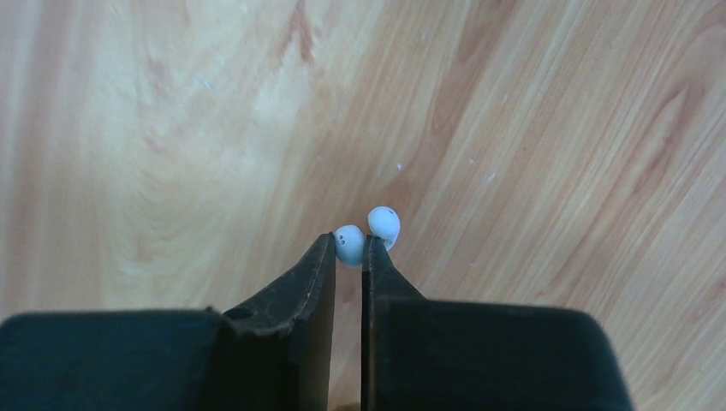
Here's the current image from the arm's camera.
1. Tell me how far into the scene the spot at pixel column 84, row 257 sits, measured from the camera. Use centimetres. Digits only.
15.2
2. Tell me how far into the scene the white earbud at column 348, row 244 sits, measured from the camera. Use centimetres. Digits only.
13.7
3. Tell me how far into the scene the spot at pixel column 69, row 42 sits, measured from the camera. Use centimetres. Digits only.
12.6
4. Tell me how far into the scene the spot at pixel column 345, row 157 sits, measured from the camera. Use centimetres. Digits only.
14.9
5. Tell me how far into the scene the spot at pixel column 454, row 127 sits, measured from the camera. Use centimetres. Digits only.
14.9
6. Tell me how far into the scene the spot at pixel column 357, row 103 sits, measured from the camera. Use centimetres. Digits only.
14.2
